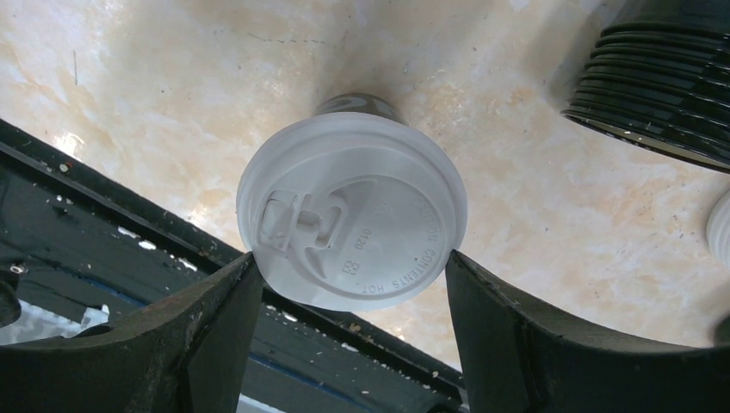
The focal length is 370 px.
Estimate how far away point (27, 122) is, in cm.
23.2
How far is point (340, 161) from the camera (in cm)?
12.2
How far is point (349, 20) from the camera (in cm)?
20.4
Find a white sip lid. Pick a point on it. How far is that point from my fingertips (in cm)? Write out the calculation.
Where the fingertips would meet: at (355, 260), depth ~ 14.9 cm
White sip lid: at (350, 200), depth ~ 13.2 cm
Forward = object depth - fingertip depth = 13.2 - 14.9 = -1.7 cm
Right of the fingertips ~ -0.1 cm
Down from the fingertips ~ -2.4 cm
Distance = sqrt(forward**2 + right**2 + down**2) = sqrt((-1.7)**2 + (-0.1)**2 + (-2.4)**2) = 2.9 cm
